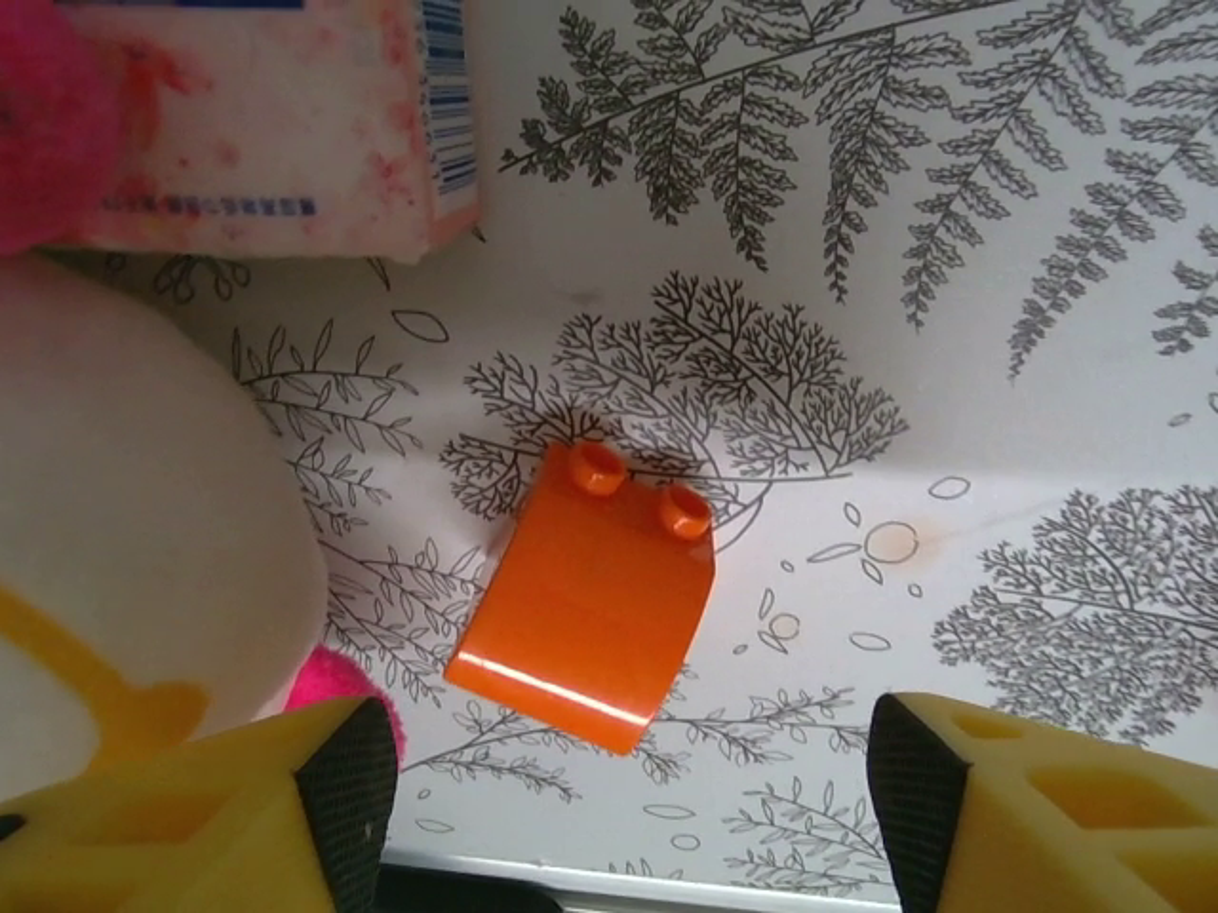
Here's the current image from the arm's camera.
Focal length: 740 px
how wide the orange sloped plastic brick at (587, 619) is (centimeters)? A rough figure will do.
It's about 3 cm across.
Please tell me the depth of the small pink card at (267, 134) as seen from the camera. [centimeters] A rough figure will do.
It's about 8 cm away.
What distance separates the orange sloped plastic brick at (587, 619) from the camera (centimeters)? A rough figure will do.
It's roughly 11 cm from the lens.
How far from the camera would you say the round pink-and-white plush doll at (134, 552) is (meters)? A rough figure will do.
Depth: 0.08 m.
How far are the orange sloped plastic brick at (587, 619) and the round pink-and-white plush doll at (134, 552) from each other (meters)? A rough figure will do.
I get 0.06 m.
